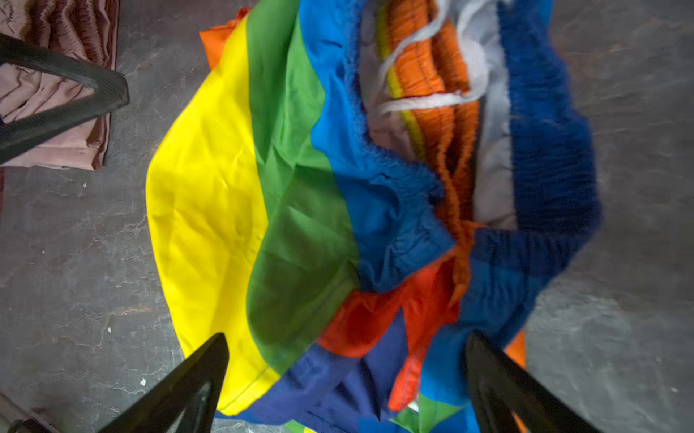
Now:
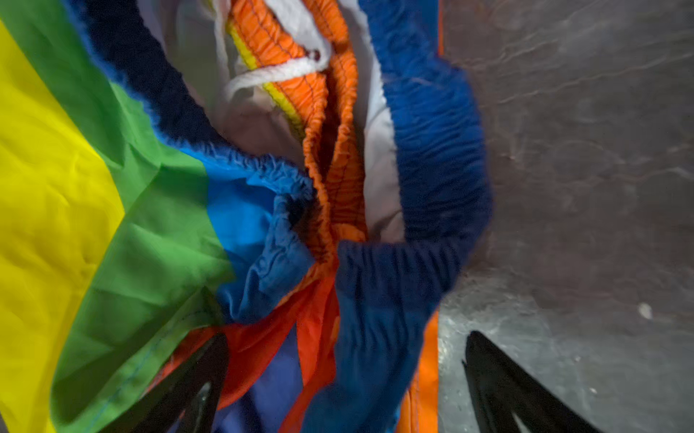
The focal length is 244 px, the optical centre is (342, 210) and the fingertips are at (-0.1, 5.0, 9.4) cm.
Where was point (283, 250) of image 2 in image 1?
[428, 233]
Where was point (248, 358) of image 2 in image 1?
[377, 320]
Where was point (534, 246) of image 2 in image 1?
[617, 256]
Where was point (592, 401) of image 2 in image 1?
[673, 399]
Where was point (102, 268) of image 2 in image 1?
[268, 237]
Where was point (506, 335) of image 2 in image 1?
[589, 333]
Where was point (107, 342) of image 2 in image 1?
[276, 292]
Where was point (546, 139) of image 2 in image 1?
[630, 167]
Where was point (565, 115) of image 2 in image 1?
[648, 149]
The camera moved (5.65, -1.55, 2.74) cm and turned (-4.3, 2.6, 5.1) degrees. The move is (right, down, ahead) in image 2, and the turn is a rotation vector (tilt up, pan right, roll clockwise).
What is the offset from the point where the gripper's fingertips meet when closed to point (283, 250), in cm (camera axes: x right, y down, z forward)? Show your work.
In image 1: (428, 233)
Lens distortion: small
With the camera's turn undone = (428, 233) rotated by (4.3, -2.6, -5.1) degrees = (416, 207)
Shift in x = 416 - 283 = 133 px
Pixels from centre = 416 - 342 = 74 px
Depth = (focal length · move right - pixels from centre · move ahead) / shift = (244 · 5.65 - 74 · 2.74) / 133 = (1378.6 - 202.76) / 133 = 1175.84 / 133 = 8.8 cm
Right of the camera = (x - centre x) · depth / focal length = (283 - 342) · 8.8 / 244 = -2.1 cm
Down from the camera = (y - centre y) · depth / focal length = (250 - 210) · 8.8 / 244 = 1.4 cm
From the fingertips = (right, down, depth) - fingertips = (-2.1, 1.4, 8.8) - (-0.1, 5.0, 9.4) = (-2.0, -3.6, -0.6) cm
Between the fingers? no
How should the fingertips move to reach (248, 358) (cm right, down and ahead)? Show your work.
In image 1: (377, 320)
Lens distortion: small
With the camera's turn undone = (377, 320) rotated by (4.3, -2.6, -5.1) degrees = (373, 295)
Shift in x = 373 - 248 = 125 px
Pixels from centre = 373 - 342 = 31 px
Depth = (focal length · move right - pixels from centre · move ahead) / shift = (244 · 5.65 - 31 · 2.74) / 125 = (1378.6 - 84.94) / 125 = 1293.66 / 125 = 10.3 cm
Right of the camera ≈ -4.0 cm
Down from the camera ≈ 5.8 cm
From the fingertips = (right, down, depth) - fingertips = (-4.0, 5.8, 10.3) - (-0.1, 5.0, 9.4) = (-3.9, 0.8, 0.9) cm
Between the fingers? maybe
